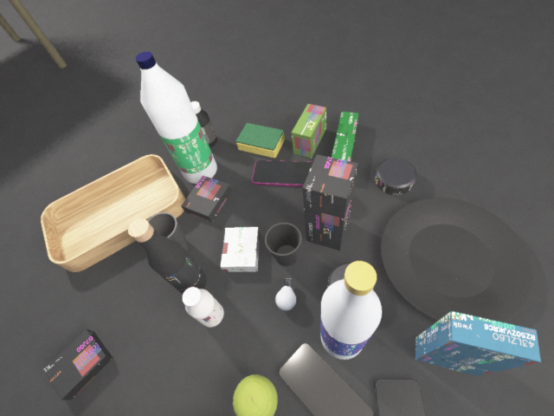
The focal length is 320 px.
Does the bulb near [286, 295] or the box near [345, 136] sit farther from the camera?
For the bulb near [286, 295] versus the box near [345, 136], the deeper object is the box.
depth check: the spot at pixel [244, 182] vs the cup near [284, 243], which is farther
Of the spot at pixel [244, 182] and the cup near [284, 243], the one with the larger depth is the spot at pixel [244, 182].
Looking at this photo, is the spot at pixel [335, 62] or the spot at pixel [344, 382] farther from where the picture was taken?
Of the two, the spot at pixel [335, 62] and the spot at pixel [344, 382], the farther is the spot at pixel [335, 62].
